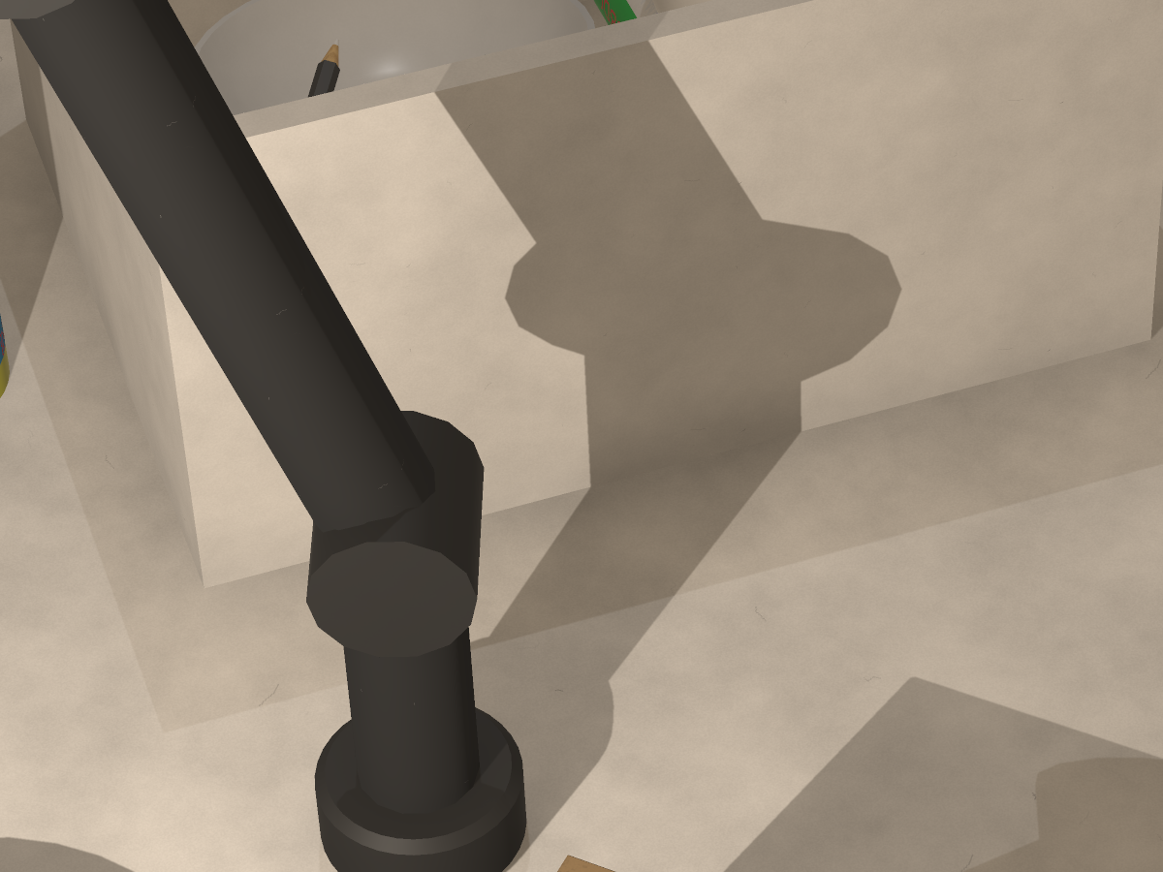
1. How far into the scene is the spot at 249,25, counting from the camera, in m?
1.86 meters.
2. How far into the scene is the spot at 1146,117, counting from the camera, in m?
1.72 meters.
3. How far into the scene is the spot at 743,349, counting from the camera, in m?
1.73 meters.
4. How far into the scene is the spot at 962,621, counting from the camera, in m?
1.70 meters.
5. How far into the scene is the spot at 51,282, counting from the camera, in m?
1.86 meters.
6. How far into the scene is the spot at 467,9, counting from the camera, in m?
1.88 meters.
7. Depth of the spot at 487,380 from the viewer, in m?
1.70 meters.
